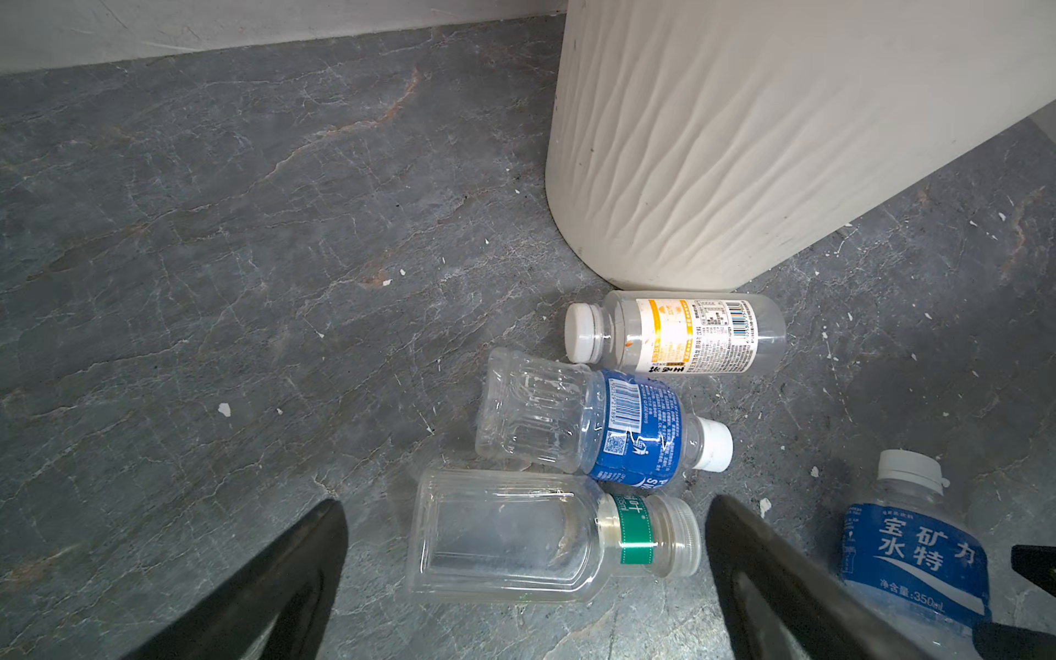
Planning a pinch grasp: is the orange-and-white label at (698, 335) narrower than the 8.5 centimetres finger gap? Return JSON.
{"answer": true}
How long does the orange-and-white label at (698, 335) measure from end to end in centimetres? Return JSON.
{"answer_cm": 8.1}
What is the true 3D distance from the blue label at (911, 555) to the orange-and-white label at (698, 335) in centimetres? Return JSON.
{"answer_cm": 16.1}
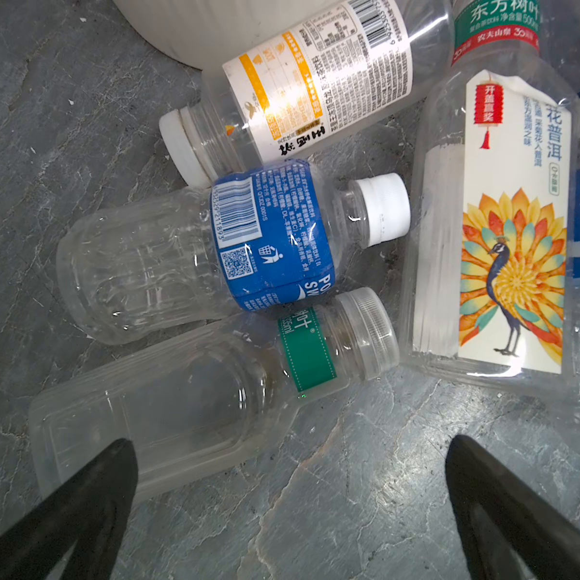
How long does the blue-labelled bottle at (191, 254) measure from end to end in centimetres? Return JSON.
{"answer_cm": 15.7}
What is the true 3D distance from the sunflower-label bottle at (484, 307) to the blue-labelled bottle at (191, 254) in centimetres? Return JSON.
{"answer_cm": 11.8}
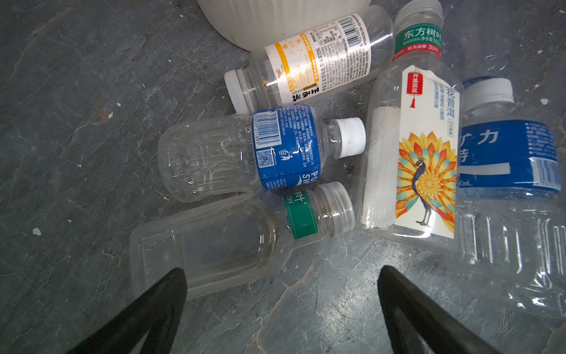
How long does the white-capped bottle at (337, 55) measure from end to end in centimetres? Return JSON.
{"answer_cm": 14.5}
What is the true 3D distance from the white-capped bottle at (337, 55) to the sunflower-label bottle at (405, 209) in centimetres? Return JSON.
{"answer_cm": 12.1}
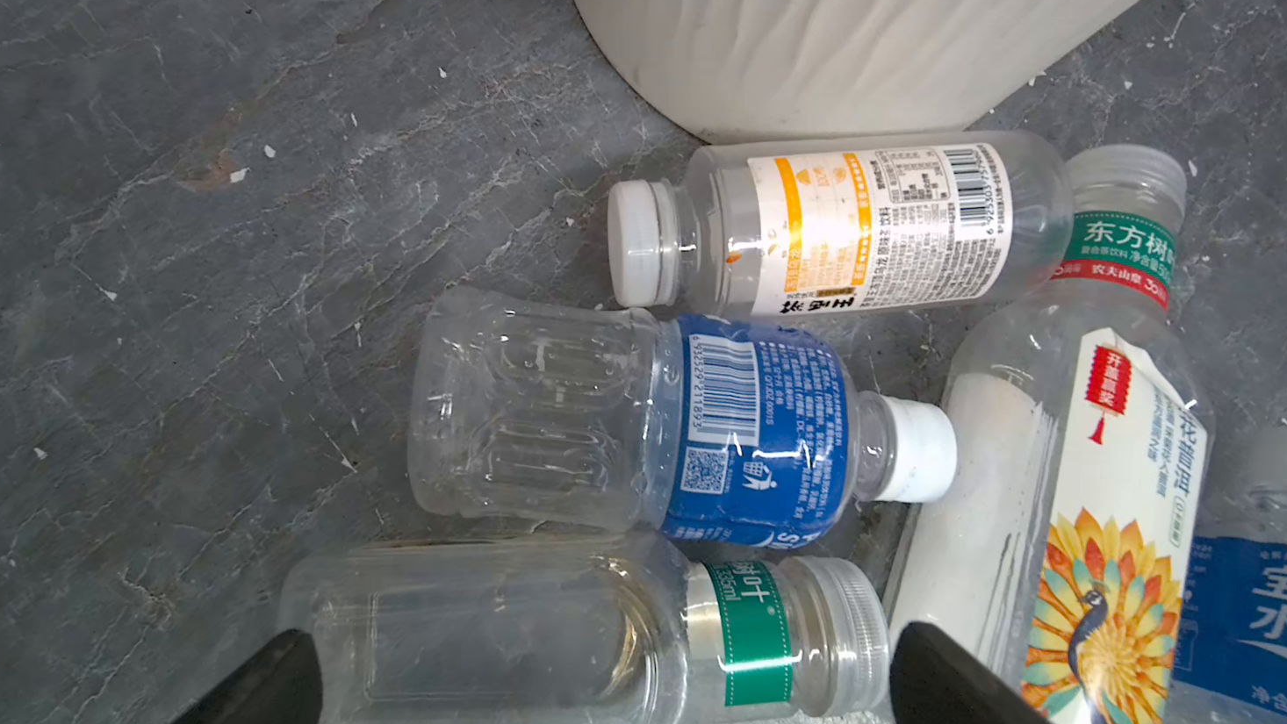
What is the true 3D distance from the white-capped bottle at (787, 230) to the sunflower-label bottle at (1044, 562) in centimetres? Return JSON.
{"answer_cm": 10.8}
